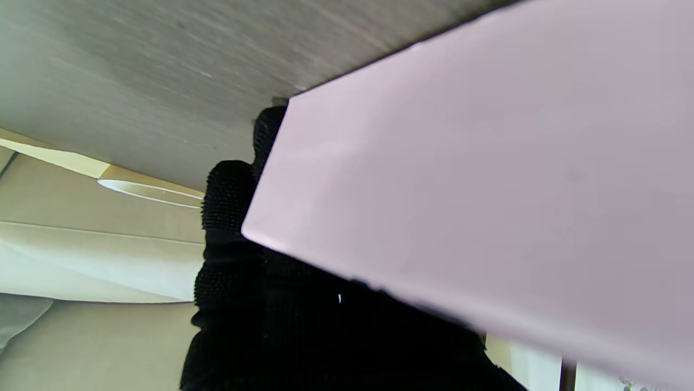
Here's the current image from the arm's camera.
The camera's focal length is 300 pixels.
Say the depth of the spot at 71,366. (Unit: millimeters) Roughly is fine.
317 mm
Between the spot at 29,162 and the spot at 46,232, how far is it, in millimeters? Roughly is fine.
89 mm
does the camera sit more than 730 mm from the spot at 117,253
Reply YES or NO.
NO
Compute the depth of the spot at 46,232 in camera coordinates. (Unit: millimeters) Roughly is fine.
331 mm
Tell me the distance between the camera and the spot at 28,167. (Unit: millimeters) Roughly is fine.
342 mm
